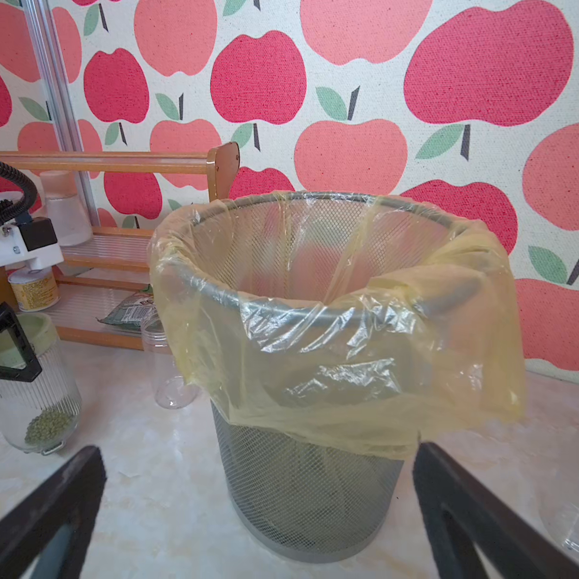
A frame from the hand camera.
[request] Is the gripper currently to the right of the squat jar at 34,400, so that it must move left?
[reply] Yes
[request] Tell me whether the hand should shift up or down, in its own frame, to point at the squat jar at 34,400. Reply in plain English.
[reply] In the tool frame, the vertical direction toward the squat jar at 34,400 is down.
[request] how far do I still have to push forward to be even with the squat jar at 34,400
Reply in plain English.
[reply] Along the tool axis, the squat jar at 34,400 sits beyond the tool tip by 0.185 metres.
